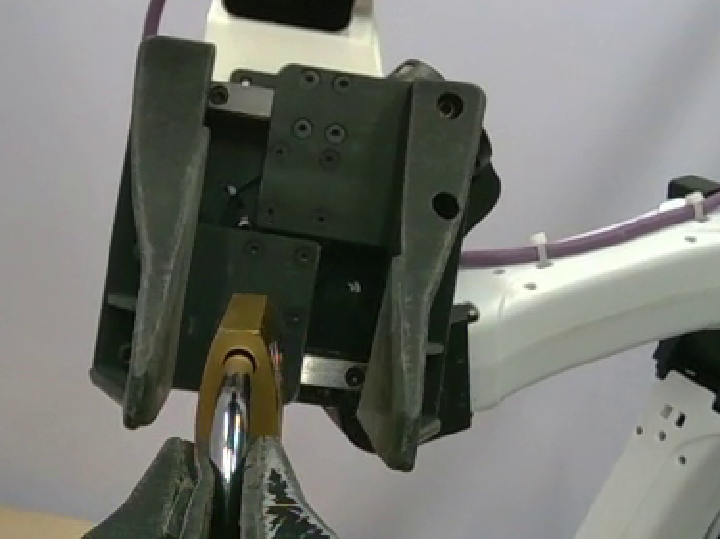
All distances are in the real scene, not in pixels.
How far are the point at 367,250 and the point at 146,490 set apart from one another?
5.90 inches

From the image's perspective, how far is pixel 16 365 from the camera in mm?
754

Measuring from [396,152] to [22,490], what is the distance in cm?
68.8

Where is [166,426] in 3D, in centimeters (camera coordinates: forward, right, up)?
(77.9, -18.9, -15.2)

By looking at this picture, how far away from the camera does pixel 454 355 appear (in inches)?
14.24

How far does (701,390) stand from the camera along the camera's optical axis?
0.493 m

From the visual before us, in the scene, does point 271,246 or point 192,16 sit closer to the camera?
point 271,246

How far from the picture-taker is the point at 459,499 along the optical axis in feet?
2.761

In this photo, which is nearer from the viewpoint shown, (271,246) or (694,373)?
(271,246)

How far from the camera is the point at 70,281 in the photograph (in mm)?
739

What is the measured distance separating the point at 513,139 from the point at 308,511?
0.709 meters

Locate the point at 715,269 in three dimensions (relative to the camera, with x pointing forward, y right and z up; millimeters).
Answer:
(430, 175, -1)

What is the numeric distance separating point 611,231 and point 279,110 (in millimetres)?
239

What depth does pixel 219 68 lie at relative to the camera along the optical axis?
10.18 inches

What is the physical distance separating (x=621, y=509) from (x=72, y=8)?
1.869ft

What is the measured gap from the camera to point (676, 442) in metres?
0.499

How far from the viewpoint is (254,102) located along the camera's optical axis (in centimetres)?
25.2

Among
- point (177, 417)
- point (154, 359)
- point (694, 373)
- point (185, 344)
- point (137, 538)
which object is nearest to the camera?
point (137, 538)

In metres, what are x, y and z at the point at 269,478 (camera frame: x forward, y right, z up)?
(0.114, -0.013, -0.029)

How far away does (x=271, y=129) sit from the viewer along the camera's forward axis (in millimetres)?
245

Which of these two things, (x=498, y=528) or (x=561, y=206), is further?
(x=498, y=528)

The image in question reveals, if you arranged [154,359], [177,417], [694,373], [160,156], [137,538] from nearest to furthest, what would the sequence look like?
[137,538] < [154,359] < [160,156] < [694,373] < [177,417]

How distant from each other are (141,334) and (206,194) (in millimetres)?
86
